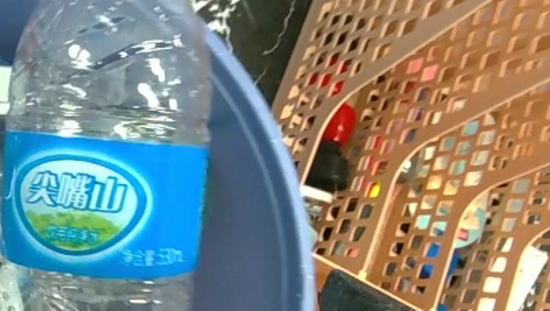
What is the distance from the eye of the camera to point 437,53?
0.552 metres

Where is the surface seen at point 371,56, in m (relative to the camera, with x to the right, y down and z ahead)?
(0.069, -0.073, 0.471)

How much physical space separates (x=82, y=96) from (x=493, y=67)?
39.3cm

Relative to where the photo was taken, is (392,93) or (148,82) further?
(392,93)

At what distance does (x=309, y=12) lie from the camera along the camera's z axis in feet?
1.940

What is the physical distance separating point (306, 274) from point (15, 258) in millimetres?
107

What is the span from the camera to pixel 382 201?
20.76 inches

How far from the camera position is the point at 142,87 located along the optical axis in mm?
166

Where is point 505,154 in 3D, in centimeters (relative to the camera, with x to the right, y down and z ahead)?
(18.9, 0.1, 54.7)

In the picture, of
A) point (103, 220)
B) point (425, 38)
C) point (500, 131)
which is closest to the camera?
point (103, 220)

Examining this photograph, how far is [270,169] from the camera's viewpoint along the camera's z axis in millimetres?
227

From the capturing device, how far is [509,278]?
1.889 feet

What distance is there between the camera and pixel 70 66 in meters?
0.164

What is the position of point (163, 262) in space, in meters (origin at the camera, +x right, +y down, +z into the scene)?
(-0.033, 0.031, 0.169)

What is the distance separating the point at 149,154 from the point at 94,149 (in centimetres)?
1.6

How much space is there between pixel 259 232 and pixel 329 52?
31.7 centimetres

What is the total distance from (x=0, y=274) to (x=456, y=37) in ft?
1.479

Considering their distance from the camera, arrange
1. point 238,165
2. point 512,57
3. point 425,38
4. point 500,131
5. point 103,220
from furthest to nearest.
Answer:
1. point 500,131
2. point 512,57
3. point 425,38
4. point 238,165
5. point 103,220

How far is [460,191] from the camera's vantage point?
1.848ft

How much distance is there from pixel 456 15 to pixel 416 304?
251mm

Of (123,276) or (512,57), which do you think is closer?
(123,276)

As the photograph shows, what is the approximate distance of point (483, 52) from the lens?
1.654 ft

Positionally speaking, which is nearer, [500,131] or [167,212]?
[167,212]
